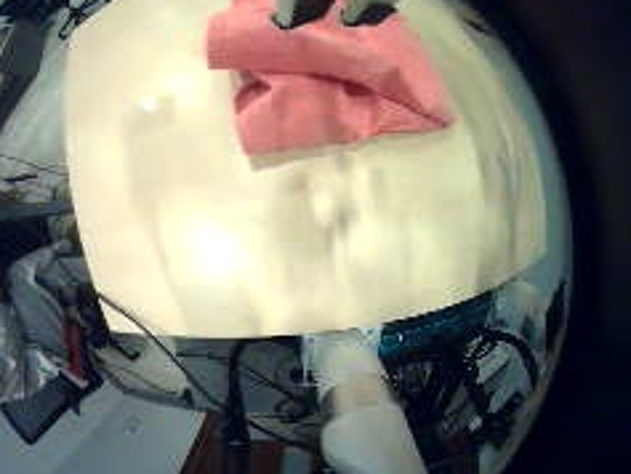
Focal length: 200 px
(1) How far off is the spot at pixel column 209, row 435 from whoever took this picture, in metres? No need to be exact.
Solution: 0.85 m or so.
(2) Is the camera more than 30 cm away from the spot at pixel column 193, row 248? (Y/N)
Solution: N
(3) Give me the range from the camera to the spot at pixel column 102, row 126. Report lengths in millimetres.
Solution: Looks like 169 mm.
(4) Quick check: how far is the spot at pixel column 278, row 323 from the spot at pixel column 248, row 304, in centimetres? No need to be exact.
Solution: Around 5 cm.
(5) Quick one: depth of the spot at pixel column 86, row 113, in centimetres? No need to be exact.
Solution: 15 cm, roughly.
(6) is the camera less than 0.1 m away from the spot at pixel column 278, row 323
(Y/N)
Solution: N
